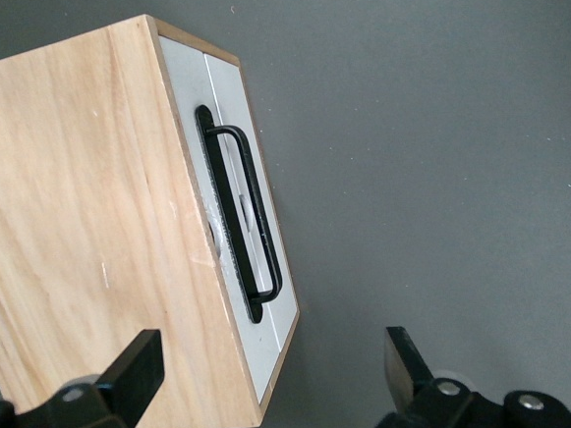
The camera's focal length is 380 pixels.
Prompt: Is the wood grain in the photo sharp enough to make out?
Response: Yes, it's reasonably clear

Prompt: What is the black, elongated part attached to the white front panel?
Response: A handle

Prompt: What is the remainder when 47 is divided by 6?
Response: 5

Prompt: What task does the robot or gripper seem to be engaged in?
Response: Probably opening or closing a cabinet or drawer

Prompt: Point (39, 81) to the handle at (259, 214), how far? Use metres. Digits only.
Response: 0.202

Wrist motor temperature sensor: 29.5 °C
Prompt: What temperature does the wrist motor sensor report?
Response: 29.5 °C

